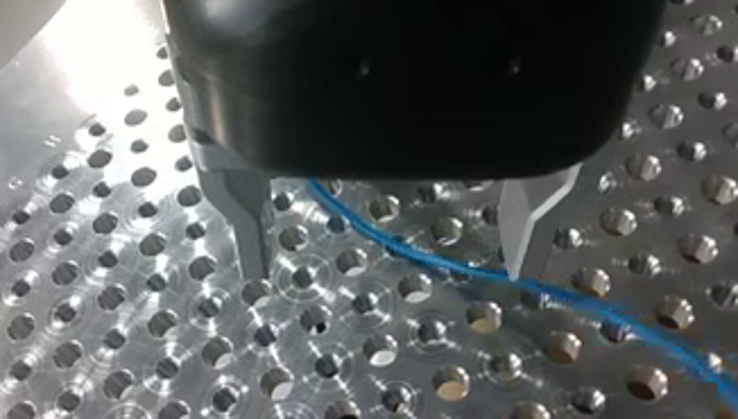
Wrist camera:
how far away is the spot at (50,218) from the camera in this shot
Roughly 22.2 cm.
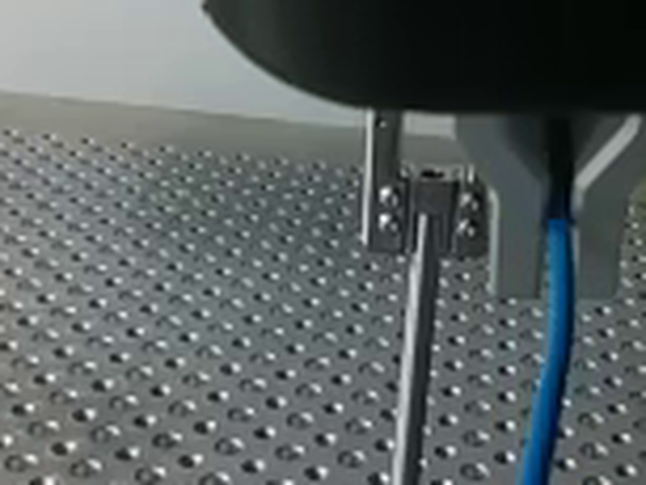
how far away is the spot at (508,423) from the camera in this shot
Roughly 44.3 cm.
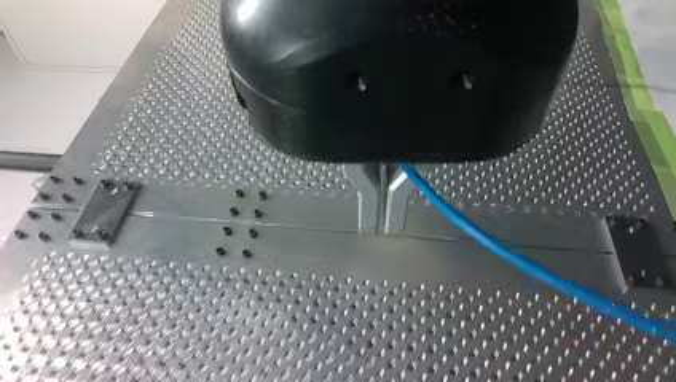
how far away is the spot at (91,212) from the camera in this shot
Roughly 58.7 cm.
